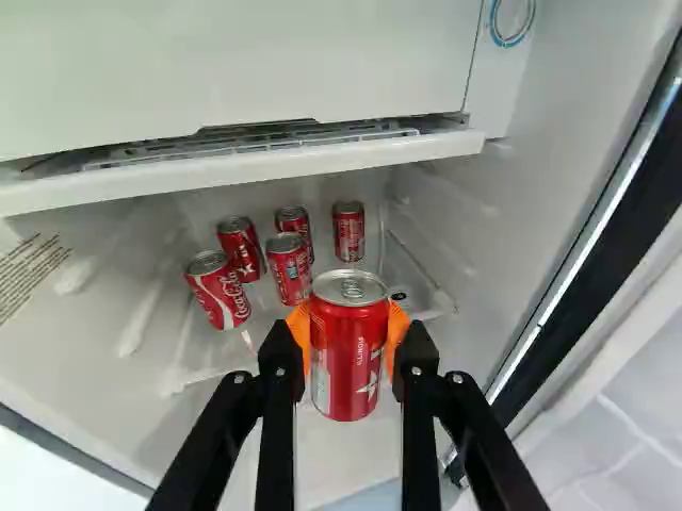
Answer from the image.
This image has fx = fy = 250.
1. What distance is the spot at (485, 76) from the camera at?
~19.7cm
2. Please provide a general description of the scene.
A gripper with black arms and orange fingertips holds a red can in front of an open, white refrigerator. Several other red cans stand or lean inside, beneath a white compartment.
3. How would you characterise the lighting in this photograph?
Bright and fairly even
4. which of the spot at (385, 179) and the spot at (558, 48) does the camera see from farther away
the spot at (385, 179)
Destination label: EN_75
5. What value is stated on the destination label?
The stated destination label is EN_75.
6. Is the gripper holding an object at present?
Yes, the gripper is holding an object between its fingers.
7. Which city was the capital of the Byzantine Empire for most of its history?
Constantinople
8. Guess how far the red can at pixel (347, 362) is from the lens.
~17.9cm
9. Estimate depth: the spot at (348, 366).
~18.0cm
